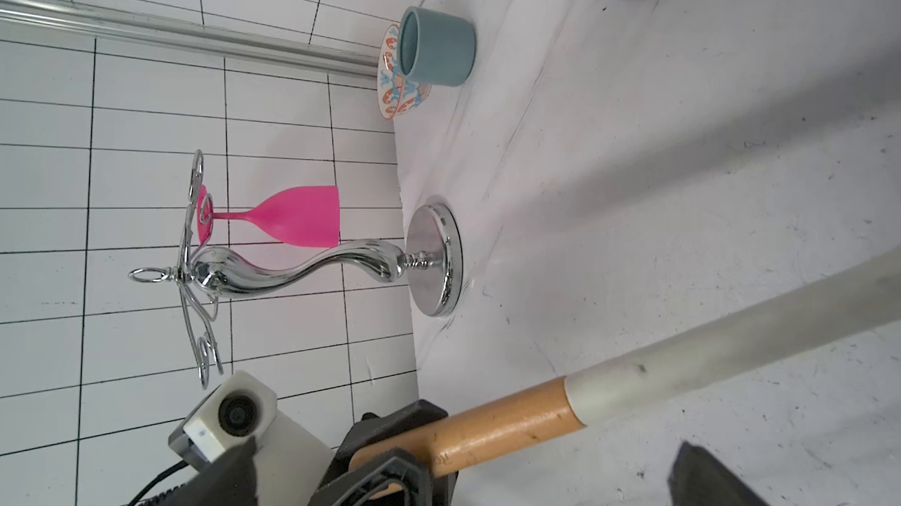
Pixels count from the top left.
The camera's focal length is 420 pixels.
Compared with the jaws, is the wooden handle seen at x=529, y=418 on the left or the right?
right
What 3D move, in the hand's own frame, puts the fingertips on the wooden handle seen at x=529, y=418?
right 0.9 inches, down 1.7 inches, forward 1.9 inches
